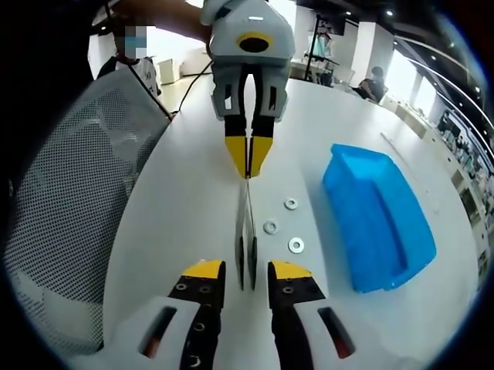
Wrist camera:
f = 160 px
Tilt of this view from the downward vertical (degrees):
41
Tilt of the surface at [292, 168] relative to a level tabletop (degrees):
0
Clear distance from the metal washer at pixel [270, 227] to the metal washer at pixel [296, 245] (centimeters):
1.6
